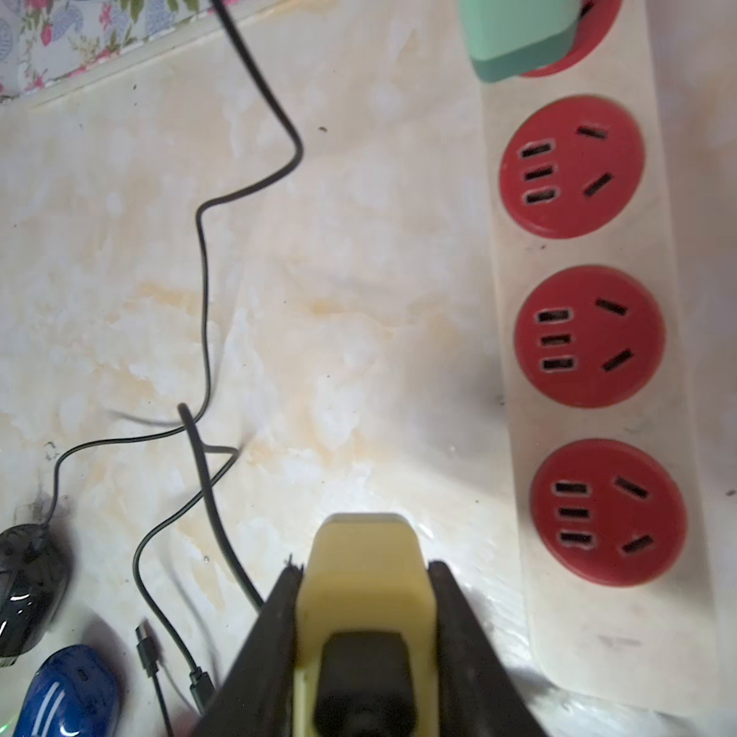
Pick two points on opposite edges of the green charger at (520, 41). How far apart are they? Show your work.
Physical size ≈ 2.8 cm
Edge pixels: (465, 41), (573, 41)
Apparent size = 573 - 465 = 108 px
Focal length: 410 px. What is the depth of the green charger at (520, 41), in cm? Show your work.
Depth = focal length × physical size / apparent size = 410 × 2.8 / 108 = 10.6 cm
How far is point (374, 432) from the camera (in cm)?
17.6
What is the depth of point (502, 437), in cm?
15.4
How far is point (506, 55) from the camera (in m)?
0.109
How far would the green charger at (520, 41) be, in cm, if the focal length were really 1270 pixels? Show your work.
Depth = focal length × physical size / apparent size = 1270 × 2.8 / 108 = 32.9 cm
